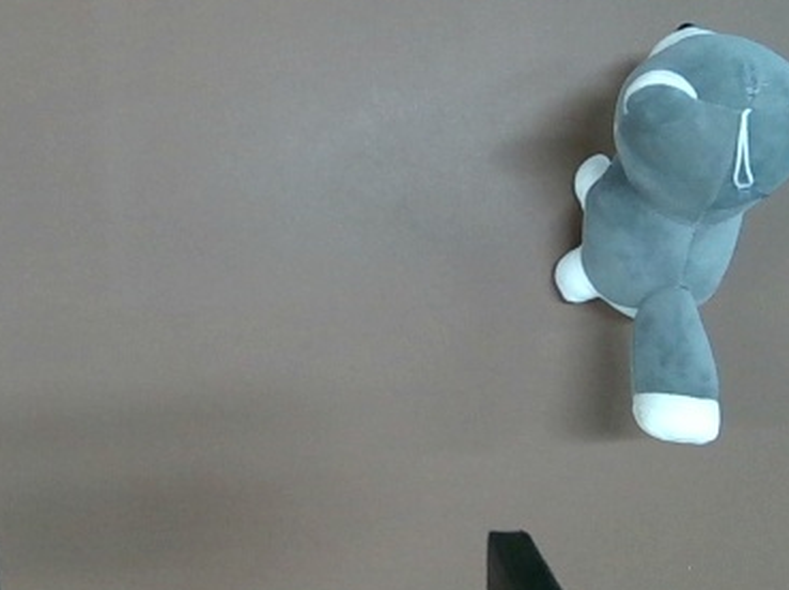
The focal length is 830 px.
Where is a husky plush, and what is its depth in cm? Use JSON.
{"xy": [691, 212], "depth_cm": 51.6}
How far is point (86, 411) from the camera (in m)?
0.630
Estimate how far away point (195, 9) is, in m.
0.630
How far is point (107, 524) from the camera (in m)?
0.630
